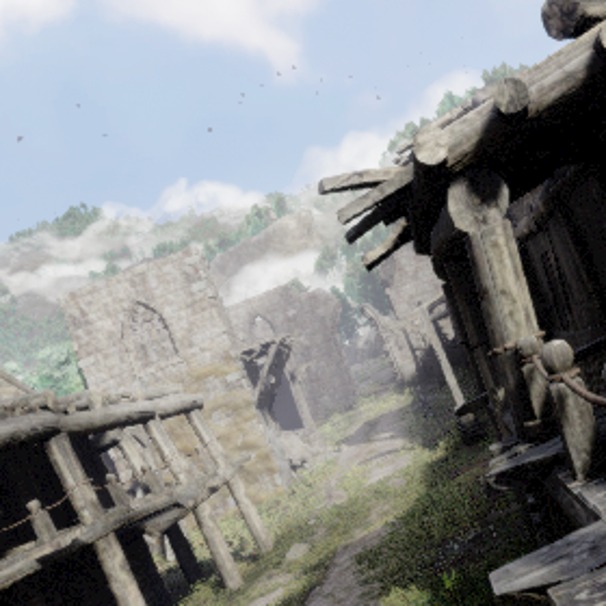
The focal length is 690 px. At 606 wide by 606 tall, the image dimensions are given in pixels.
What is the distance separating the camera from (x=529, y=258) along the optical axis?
48.4ft

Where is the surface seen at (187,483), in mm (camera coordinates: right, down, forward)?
(-2619, 4302, 17567)

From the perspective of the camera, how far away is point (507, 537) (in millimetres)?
11018

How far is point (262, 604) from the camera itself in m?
13.6

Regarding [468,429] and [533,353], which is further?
[468,429]

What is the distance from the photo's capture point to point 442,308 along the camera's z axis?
53544 mm

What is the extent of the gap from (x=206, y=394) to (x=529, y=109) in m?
26.1

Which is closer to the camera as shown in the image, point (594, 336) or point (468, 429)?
point (594, 336)

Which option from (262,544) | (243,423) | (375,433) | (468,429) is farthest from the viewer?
(375,433)

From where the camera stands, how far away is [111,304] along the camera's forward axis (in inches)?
1234

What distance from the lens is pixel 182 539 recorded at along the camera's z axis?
21003mm

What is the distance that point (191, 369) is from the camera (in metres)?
30.6

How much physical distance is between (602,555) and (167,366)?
94.4 ft

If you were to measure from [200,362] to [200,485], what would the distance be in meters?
12.9

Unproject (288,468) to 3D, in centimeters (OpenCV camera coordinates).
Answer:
(-40, 769, 3342)

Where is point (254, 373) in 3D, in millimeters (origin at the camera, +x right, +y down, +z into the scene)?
(-2085, 3326, 34549)

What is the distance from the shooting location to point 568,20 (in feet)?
19.0

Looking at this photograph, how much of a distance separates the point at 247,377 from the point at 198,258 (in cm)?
572

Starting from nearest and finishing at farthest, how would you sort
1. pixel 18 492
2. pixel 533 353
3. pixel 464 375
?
pixel 533 353
pixel 18 492
pixel 464 375

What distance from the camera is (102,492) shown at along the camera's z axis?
18.8 meters

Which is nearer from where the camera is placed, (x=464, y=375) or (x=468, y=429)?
(x=468, y=429)

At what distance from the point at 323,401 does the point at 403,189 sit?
156ft

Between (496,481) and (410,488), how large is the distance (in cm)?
1502
